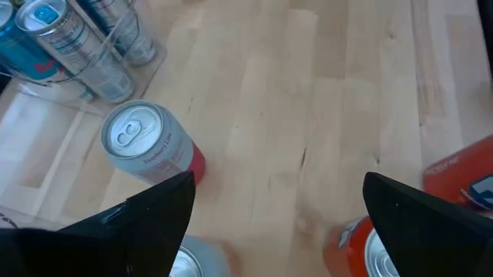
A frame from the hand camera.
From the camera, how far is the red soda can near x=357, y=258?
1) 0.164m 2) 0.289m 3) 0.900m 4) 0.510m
1)
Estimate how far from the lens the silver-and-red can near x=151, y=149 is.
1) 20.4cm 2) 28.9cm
1)
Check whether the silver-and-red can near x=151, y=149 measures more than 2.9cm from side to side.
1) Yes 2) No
1)
